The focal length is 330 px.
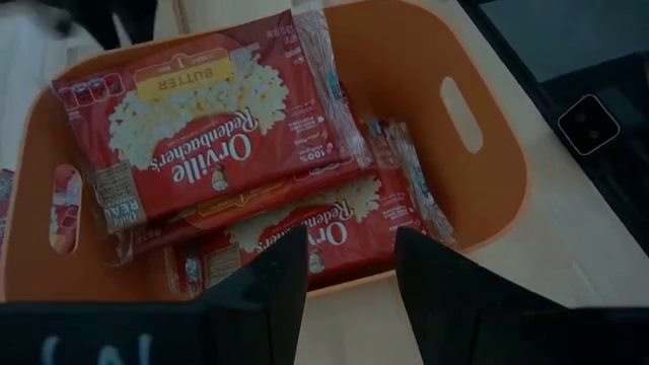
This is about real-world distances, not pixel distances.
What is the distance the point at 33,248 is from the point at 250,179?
12.4 centimetres

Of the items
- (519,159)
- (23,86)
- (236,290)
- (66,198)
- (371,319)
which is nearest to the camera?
(236,290)

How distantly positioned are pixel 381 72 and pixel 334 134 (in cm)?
7.5

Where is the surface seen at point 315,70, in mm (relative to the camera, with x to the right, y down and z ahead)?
(-7, -78, 221)

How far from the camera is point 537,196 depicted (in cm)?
30.0

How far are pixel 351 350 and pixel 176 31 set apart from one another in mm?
398

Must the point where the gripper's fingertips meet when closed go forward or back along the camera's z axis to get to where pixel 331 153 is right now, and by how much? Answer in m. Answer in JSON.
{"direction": "forward", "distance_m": 0.111}

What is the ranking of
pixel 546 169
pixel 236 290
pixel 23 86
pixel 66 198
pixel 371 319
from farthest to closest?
pixel 23 86 > pixel 546 169 > pixel 371 319 > pixel 66 198 > pixel 236 290

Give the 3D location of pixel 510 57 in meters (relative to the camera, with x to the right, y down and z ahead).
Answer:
(0.204, -0.142, 0.361)

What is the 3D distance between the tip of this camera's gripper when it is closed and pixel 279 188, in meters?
0.125

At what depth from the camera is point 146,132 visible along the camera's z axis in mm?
217

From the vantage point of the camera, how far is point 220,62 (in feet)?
0.719

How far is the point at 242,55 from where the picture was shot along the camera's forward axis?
0.220 metres

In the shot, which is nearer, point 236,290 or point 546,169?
point 236,290

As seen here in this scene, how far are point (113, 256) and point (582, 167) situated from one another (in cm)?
40.3

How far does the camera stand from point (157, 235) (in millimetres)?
228

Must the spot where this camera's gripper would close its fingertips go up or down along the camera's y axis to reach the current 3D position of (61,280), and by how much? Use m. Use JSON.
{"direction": "down", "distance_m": 0.034}

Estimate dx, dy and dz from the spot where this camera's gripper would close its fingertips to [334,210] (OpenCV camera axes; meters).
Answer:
(-0.005, -0.001, 0.132)

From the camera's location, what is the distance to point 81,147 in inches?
8.47

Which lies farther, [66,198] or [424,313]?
[66,198]

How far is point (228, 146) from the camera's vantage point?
0.715 feet

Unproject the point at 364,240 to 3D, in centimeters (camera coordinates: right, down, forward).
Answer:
(2.7, 3.9, 23.2)

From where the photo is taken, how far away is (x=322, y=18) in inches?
8.66

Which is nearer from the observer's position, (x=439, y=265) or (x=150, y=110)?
(x=439, y=265)

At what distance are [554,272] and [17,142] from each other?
52.4cm

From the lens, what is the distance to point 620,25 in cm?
37.8
